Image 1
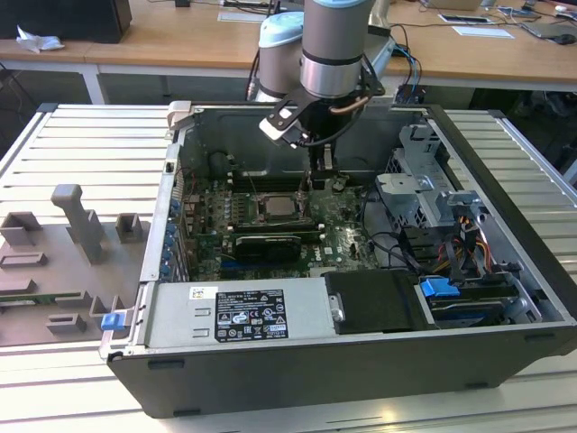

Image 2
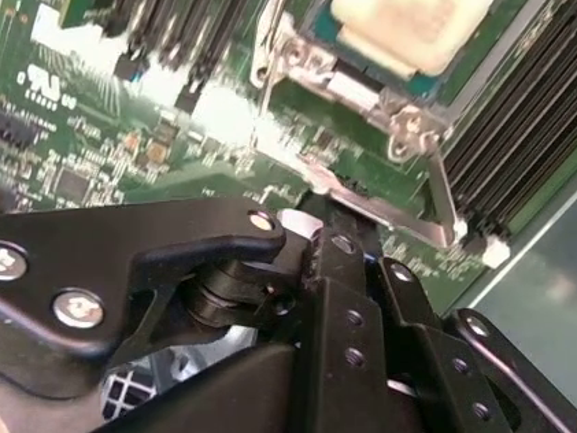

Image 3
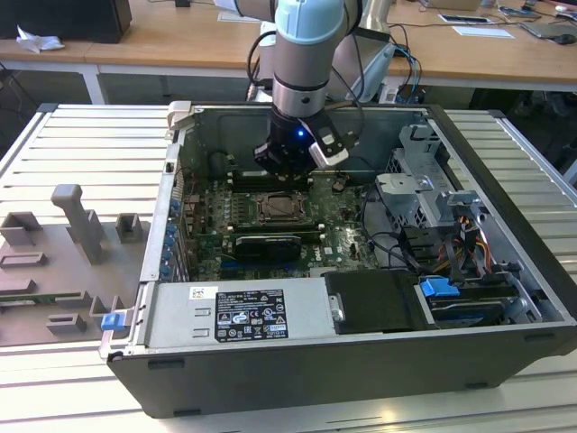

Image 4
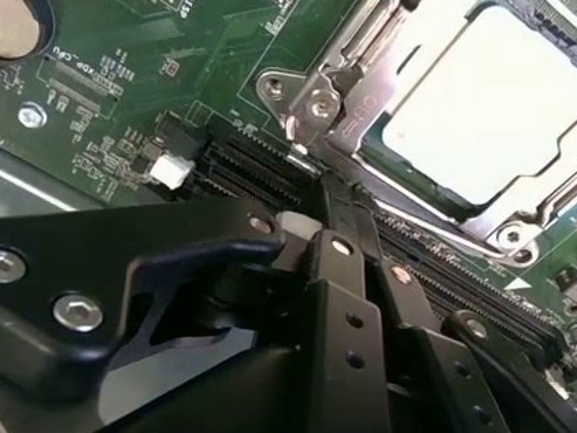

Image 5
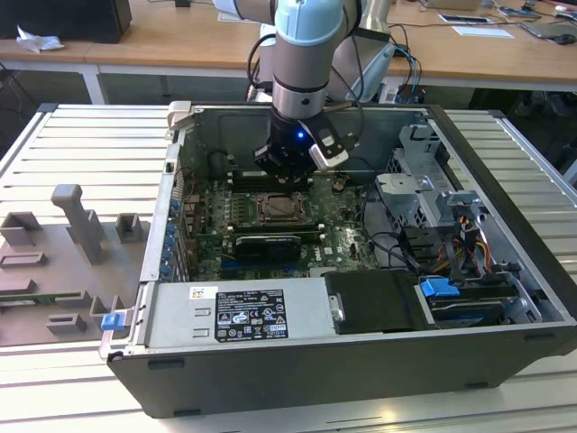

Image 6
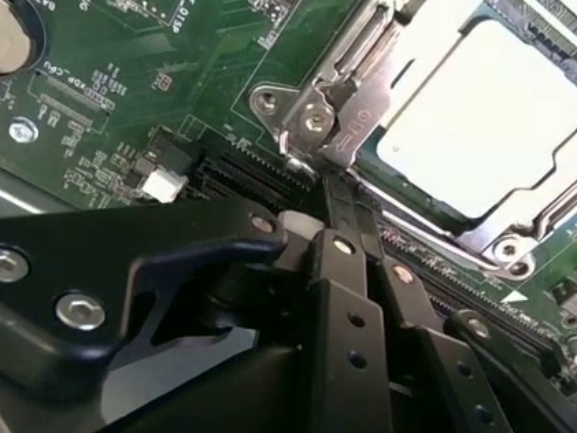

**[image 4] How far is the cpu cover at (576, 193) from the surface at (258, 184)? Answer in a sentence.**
Measured in 3D, the distance from the cpu cover at (576, 193) to the surface at (258, 184) is 9.0 centimeters.

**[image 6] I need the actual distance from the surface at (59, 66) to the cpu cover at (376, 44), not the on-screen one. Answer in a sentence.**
The surface at (59, 66) and the cpu cover at (376, 44) sit about 8.2 centimeters from each other.

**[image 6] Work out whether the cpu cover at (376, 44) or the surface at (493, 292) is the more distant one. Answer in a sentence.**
Of the cpu cover at (376, 44) and the surface at (493, 292), the one sitting further away is the surface at (493, 292).

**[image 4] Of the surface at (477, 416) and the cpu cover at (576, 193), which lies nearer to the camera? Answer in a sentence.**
The surface at (477, 416) and the cpu cover at (576, 193) differ in depth, and the closer of them is the surface at (477, 416).

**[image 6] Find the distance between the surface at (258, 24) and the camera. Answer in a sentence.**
From the lens, the surface at (258, 24) is about 13.5 centimeters away.

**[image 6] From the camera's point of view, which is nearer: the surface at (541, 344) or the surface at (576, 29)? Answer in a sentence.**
Measured from the camera, the closer of the surface at (541, 344) and the surface at (576, 29) is the surface at (576, 29).

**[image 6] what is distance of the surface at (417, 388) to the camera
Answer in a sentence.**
Along the camera's viewing axis, the surface at (417, 388) is 9.1 centimeters out.

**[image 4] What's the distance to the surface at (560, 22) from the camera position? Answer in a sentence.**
Along the camera's viewing axis, the surface at (560, 22) is 12.9 centimeters out.

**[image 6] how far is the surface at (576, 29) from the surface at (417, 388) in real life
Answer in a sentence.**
The Euclidean distance from the surface at (417, 388) to the surface at (576, 29) measures 9.4 centimeters.

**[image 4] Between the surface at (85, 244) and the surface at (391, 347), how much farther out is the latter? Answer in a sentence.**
The front-to-back separation from the surface at (85, 244) back to the surface at (391, 347) is 2.2 centimeters.

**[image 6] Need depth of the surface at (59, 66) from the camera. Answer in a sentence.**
The surface at (59, 66) appears at a camera distance of 14.4 centimeters.

